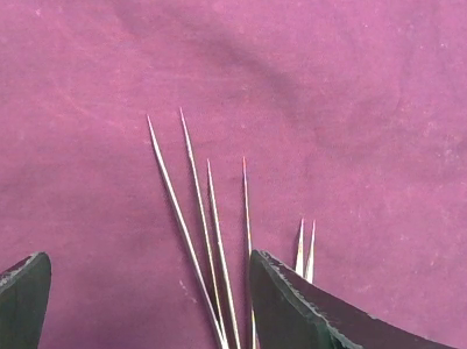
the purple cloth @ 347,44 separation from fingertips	0.16 m
